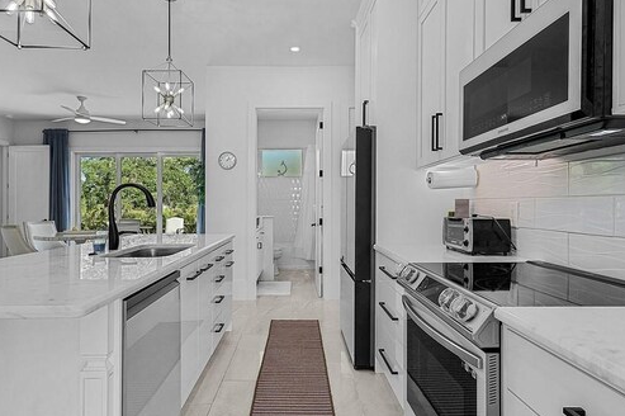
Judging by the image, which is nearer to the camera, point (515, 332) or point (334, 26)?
point (515, 332)

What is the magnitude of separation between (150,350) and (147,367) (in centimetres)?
6

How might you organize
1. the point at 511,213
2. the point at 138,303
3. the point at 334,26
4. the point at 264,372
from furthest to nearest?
the point at 334,26 → the point at 264,372 → the point at 511,213 → the point at 138,303

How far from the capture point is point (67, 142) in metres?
9.26

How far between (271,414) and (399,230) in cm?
138

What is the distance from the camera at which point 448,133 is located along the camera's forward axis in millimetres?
2359

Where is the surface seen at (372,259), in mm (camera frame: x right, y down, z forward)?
(401, 343, 3146)

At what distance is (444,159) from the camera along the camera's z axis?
2.45 metres

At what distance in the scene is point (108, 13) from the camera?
168 inches

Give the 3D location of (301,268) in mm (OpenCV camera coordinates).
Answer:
(-194, 1076, 8471)

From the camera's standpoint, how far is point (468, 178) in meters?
2.70

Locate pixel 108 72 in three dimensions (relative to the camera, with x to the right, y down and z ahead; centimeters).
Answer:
(-260, -173, 625)

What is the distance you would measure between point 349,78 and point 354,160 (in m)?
2.77

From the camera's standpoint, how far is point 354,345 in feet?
10.4

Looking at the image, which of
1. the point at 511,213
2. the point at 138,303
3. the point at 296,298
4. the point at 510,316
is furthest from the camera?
the point at 296,298

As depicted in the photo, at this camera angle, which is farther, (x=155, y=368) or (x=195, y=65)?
(x=195, y=65)

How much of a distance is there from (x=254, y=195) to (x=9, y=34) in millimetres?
2780

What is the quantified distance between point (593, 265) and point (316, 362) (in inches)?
83.4

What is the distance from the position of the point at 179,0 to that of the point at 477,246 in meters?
3.13

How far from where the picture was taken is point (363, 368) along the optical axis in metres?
3.11

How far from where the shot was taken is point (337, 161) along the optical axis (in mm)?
5687

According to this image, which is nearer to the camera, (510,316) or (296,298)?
(510,316)

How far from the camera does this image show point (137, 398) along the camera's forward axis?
161cm
